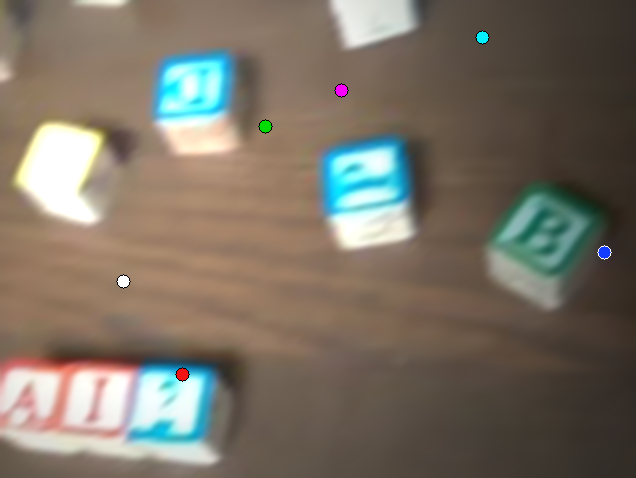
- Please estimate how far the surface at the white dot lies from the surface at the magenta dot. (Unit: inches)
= 5.0
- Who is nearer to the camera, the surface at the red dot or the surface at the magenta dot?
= surface at the red dot
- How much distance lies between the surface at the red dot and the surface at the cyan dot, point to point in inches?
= 7.7
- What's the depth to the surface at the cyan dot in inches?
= 18.8
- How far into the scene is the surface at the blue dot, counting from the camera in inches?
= 16.7
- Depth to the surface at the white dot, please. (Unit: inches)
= 18.1
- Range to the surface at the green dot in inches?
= 18.9
